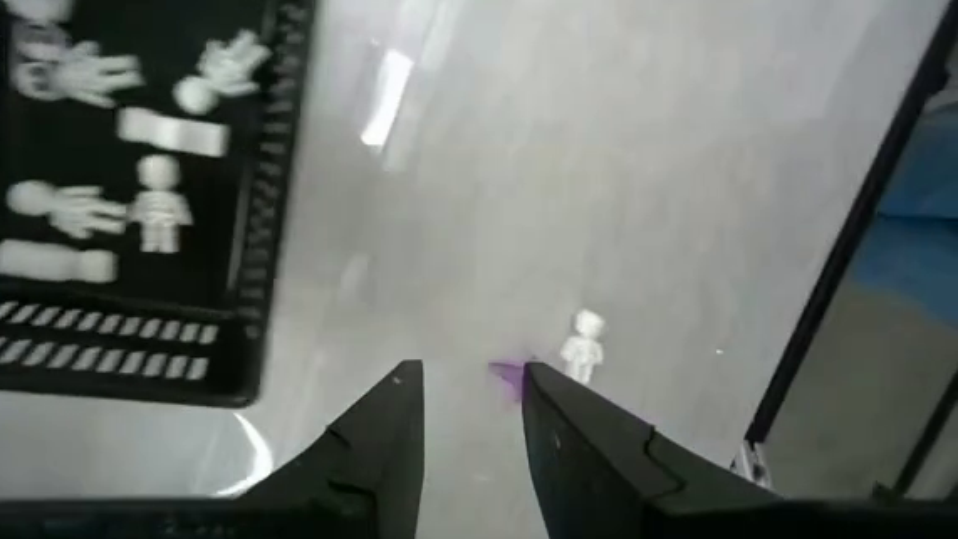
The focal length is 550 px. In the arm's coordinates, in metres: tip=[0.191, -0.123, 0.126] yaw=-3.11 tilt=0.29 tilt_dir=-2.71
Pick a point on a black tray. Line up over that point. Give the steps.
Black tray: at (269, 235)
Going straight down, the gripper lands at: (367, 265)
Gap right in the image ~ -0.039 m
Gap up in the image ~ 0.021 m
Image right, in the arm's axes = (cos(yaw), sin(yaw)) = (cos(-3.11), sin(-3.11)) = (-1.000, -0.032)
Image up, in the arm's axes = (-sin(yaw), cos(yaw)) = (0.032, -1.000)
Move = gap right * image right + gap up * image up = -0.039 * (-1.000, -0.032) + 0.021 * (0.032, -1.000) = (0.040, -0.020) m
Target = tip + move = (0.191, -0.123) + (0.040, -0.020) = (0.231, -0.143) m
Distance to move = sqrt(0.040**2 + (-0.020)**2) = 0.045 m
Lined up already (within 0.02 m)? 0.045 >= 0.02, so no
